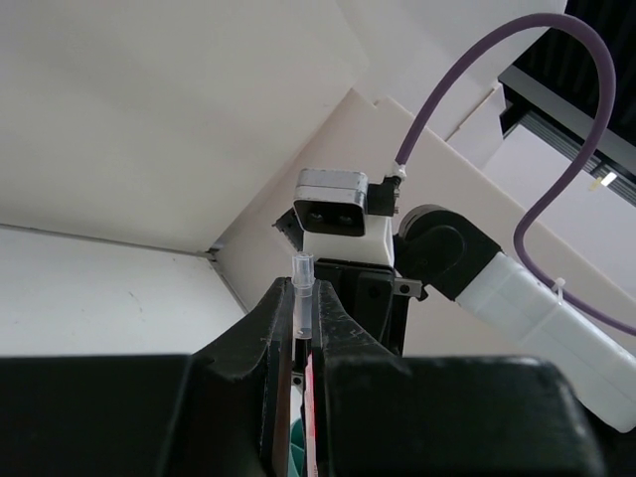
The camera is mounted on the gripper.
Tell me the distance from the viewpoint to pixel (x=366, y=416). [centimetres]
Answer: 3 centimetres
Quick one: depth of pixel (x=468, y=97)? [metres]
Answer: 1.39 metres
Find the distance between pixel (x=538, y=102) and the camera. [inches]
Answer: 140 inches
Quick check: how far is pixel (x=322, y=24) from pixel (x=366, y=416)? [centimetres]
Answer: 72 centimetres
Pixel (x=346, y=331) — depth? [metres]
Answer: 0.09 metres
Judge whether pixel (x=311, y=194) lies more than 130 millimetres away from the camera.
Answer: yes
